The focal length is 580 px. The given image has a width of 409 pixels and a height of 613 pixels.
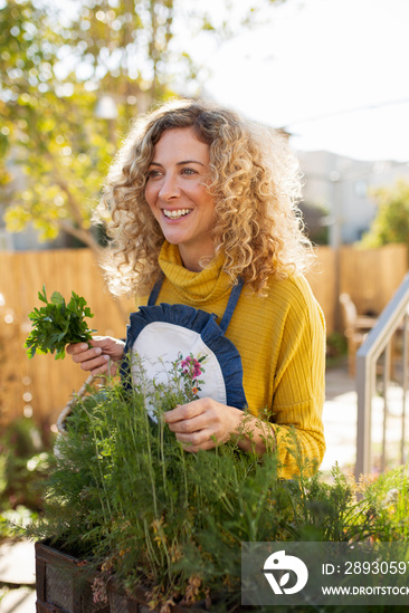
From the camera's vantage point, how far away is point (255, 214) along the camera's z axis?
4.74ft

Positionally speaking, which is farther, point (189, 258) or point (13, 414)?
point (13, 414)

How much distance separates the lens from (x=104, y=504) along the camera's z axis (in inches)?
41.6

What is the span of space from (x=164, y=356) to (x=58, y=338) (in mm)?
233

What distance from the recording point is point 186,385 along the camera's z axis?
3.62ft

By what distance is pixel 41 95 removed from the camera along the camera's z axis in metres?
4.27

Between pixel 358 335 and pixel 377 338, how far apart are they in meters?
6.38

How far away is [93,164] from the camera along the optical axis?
4.92m

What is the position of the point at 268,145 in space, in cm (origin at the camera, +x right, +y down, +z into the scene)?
(17, -42, 149)

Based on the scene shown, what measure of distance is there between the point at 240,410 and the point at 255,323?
0.21 metres

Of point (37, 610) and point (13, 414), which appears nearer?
point (37, 610)

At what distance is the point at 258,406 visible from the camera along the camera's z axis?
133 cm

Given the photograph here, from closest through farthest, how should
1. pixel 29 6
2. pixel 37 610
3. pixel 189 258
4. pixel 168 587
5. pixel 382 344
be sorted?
pixel 168 587
pixel 37 610
pixel 189 258
pixel 382 344
pixel 29 6

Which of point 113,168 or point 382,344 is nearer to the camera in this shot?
point 113,168

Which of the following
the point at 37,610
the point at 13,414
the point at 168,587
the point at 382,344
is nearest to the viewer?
the point at 168,587

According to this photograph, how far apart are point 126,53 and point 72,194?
3.79 ft

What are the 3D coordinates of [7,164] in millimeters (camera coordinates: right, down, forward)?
(-2056, -1480, 5964)

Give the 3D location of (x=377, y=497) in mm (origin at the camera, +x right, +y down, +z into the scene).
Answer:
(299, 330, 1027)

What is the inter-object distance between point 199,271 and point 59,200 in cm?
402

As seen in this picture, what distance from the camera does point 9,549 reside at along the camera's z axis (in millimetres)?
3459

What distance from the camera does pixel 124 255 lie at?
1688 mm

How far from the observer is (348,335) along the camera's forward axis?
27.4ft

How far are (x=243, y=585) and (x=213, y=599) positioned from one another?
2.8 inches
